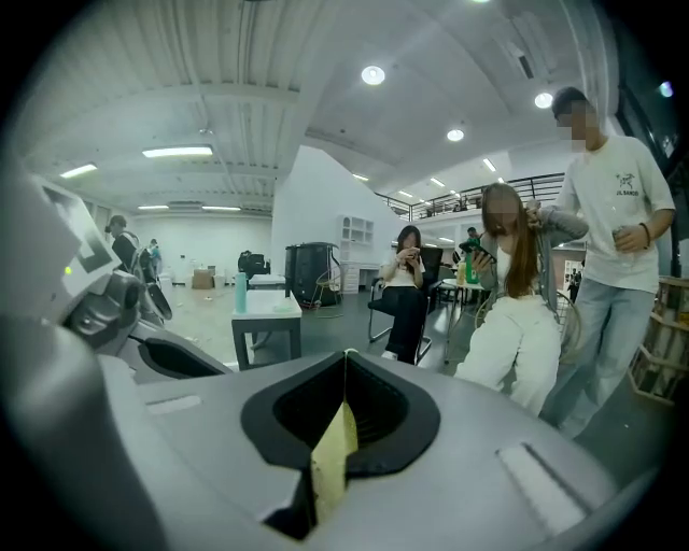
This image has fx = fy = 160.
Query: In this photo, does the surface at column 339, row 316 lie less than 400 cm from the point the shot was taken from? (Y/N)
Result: Y
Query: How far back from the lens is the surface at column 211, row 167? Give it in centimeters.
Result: Around 225.9 cm.
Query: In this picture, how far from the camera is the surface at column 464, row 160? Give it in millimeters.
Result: 4508 mm.
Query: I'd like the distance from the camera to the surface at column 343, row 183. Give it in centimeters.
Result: About 386.0 cm from the camera.
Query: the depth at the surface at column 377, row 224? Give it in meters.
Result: Estimated at 4.425 m.
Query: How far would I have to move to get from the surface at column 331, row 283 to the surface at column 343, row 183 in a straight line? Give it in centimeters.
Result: My estimate is 276.3 cm.
